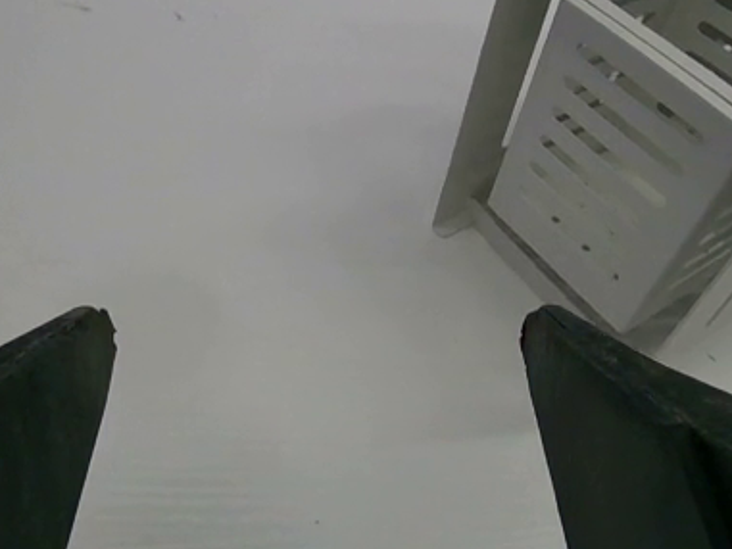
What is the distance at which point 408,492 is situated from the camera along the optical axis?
0.848 feet

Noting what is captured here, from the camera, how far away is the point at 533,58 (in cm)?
27.7

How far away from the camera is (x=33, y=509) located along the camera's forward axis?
4.48 inches

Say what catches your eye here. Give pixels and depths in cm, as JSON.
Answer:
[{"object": "slotted white plastic caddy", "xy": [650, 181], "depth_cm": 23.5}, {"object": "matte white table", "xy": [112, 56], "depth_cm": 37.6}]

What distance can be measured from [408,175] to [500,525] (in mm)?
163

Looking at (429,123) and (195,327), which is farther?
(429,123)

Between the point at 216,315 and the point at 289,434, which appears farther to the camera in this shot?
the point at 216,315

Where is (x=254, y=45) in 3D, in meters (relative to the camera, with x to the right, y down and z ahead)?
(-0.060, -0.123, 0.395)

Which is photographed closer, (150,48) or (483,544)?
(483,544)

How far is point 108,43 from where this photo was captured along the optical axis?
38.2 centimetres

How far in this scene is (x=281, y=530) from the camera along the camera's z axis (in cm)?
24.6

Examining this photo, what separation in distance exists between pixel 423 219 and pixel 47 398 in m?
0.233

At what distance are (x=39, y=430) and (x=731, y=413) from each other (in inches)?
3.83

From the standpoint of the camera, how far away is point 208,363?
27.8 centimetres

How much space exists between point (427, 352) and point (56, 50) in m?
0.244

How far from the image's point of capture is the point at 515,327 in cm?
30.5

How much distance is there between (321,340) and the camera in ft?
0.952

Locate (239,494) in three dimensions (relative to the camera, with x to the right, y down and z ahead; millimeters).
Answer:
(-42, 73, 251)
